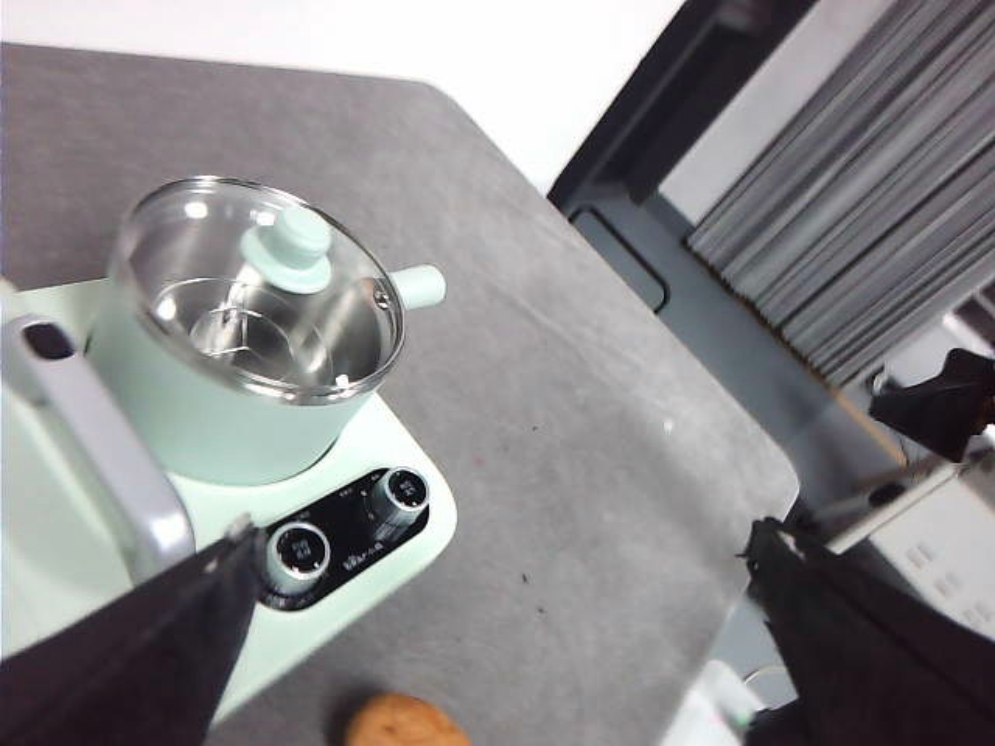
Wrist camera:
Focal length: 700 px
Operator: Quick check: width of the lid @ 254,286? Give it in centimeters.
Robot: 10.6
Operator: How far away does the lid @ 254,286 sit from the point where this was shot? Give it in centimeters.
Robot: 37.4
